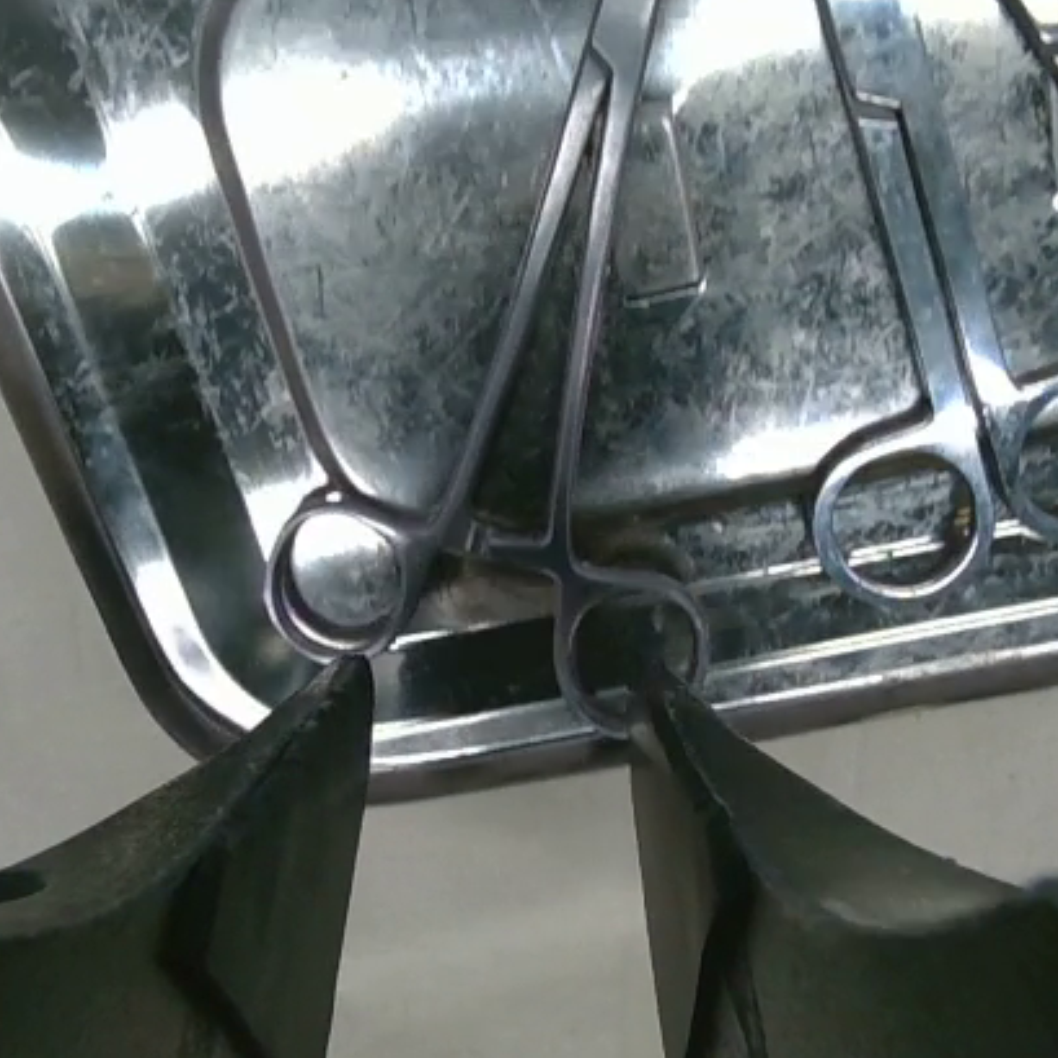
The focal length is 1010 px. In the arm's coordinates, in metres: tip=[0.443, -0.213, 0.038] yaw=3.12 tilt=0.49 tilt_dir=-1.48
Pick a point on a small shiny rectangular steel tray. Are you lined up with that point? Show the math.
Small shiny rectangular steel tray: pixel (78, 42)
Where the gripper would land: (511, 623)
Error right in the picture ≈ -0.057 m
Error up in the picture ≈ 0.086 m
Picture right, in the arm's axes = (cos(yaw), sin(yaw)) = (cos(3.12), sin(3.12)) = (-1.000, 0.022)
Picture up, in the arm's axes = (-sin(yaw), cos(yaw)) = (-0.022, -1.000)
Move = error right * picture right + error up * picture up = -0.057 * (-1.000, 0.022) + 0.086 * (-0.022, -1.000) = (0.055, -0.087) m
New position = tip + move = (0.443, -0.213) + (0.055, -0.087) = (0.498, -0.300) m
Distance to move = sqrt(0.055^2 + (-0.087)^2) = 0.103 m
Lined up (within 0.02 m)? 0.103 >= 0.02, so no
